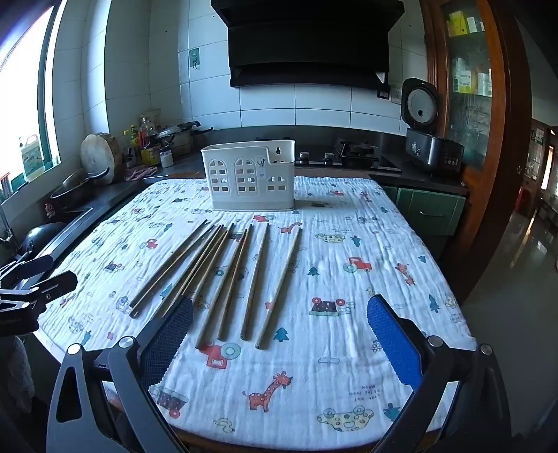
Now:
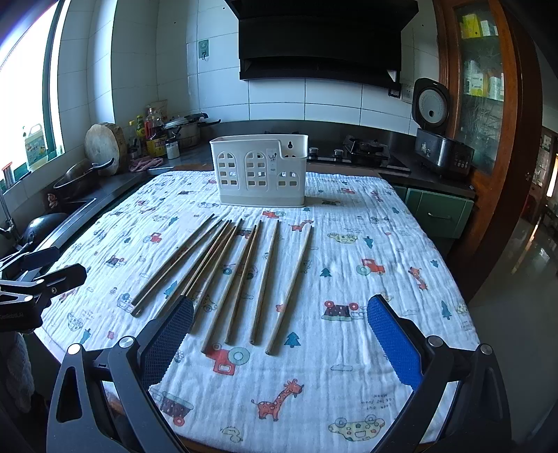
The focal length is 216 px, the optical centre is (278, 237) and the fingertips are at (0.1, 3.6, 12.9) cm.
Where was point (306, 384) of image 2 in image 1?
[294, 377]
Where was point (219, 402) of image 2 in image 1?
[212, 395]
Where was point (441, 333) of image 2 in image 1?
[429, 326]
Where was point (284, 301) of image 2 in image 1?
[273, 299]
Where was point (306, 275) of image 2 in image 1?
[294, 274]
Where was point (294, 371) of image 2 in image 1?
[283, 364]
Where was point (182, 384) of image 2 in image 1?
[178, 379]
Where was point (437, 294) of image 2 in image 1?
[425, 289]
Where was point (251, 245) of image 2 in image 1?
[242, 248]
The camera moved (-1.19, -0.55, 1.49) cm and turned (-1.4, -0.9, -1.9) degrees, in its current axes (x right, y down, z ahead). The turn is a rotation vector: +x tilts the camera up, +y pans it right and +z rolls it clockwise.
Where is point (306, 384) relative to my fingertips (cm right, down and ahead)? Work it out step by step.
Match in image 1: (294, 377)
Lens distortion: too large to triangulate
Depth ≈ 16.5 cm
Right of the camera ≈ 2.6 cm
Down from the camera ≈ 13.7 cm
From the fingertips = (right, down, depth) - fingertips = (2.6, 13.7, 16.5) - (0.1, 3.6, 12.9) = (2.5, 10.1, 3.6) cm
Between the fingers? no
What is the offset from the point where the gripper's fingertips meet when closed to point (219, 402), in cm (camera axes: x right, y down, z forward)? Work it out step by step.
Match in image 1: (212, 395)
Lens distortion: too large to triangulate
Depth ≈ 14.9 cm
Right of the camera ≈ -5.4 cm
Down from the camera ≈ 15.1 cm
From the fingertips = (right, down, depth) - fingertips = (-5.4, 15.1, 14.9) - (0.1, 3.6, 12.9) = (-5.5, 11.5, 2.0) cm
Between the fingers? no
